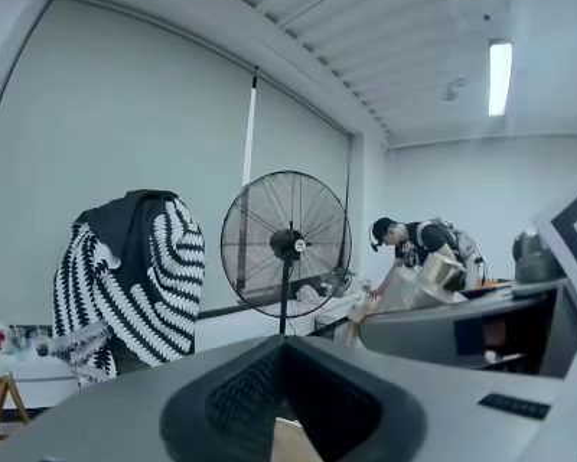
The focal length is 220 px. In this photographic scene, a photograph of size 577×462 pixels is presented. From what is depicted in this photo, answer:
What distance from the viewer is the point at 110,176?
1.009 m

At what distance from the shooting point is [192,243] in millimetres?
799

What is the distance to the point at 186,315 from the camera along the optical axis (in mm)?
710

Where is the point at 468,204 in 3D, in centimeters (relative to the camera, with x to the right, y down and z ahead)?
(257.6, -38.5, 265.8)

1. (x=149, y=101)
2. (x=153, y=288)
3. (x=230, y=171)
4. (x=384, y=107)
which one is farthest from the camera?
(x=384, y=107)

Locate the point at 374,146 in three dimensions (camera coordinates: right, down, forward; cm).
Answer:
(128.2, -125.5, 304.6)

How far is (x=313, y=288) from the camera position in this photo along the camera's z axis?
2119mm

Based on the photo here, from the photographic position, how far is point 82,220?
667 mm

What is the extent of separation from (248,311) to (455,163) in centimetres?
345.8

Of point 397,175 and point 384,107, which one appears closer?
point 384,107

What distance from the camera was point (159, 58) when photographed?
1.117 m

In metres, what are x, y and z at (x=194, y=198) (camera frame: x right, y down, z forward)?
(-0.639, -0.222, 1.397)

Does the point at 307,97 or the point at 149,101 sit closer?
the point at 149,101

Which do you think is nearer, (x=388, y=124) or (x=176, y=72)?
(x=176, y=72)

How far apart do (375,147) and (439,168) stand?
1040 mm

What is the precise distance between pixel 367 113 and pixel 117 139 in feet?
9.576

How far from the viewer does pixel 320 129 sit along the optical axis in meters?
2.438

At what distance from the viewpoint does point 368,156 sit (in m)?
2.906

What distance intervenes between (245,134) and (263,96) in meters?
0.470

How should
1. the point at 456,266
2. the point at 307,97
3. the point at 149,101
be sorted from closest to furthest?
1. the point at 456,266
2. the point at 149,101
3. the point at 307,97

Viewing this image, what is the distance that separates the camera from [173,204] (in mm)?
846

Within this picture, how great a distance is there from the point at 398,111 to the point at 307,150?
1.610m

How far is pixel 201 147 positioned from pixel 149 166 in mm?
391
